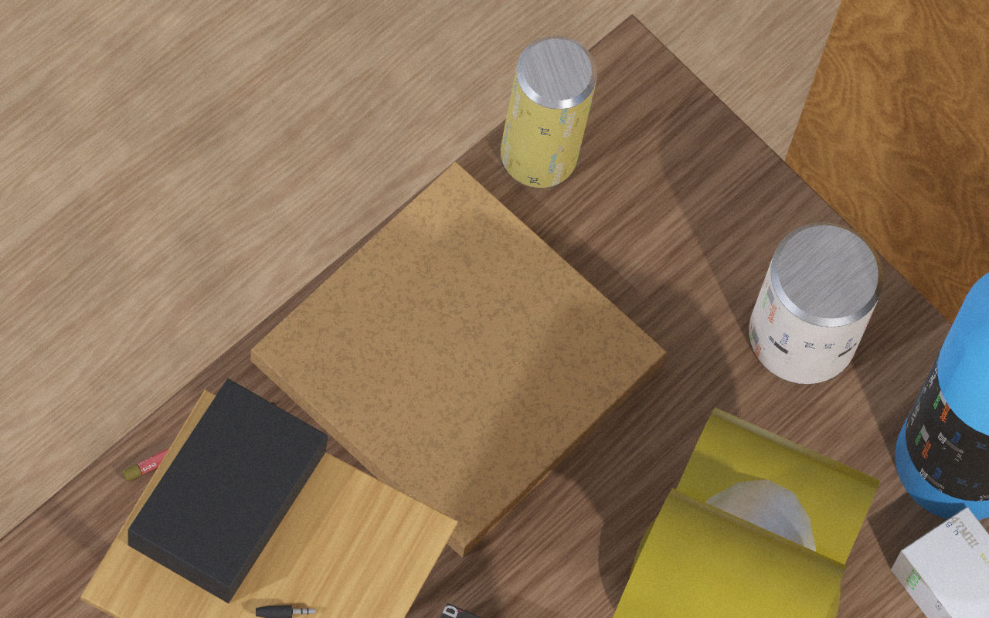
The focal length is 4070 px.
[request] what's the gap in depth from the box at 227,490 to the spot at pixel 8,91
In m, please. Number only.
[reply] 1.22
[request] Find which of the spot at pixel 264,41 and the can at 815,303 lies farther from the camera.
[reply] spot at pixel 264,41
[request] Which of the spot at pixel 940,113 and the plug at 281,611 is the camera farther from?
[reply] spot at pixel 940,113
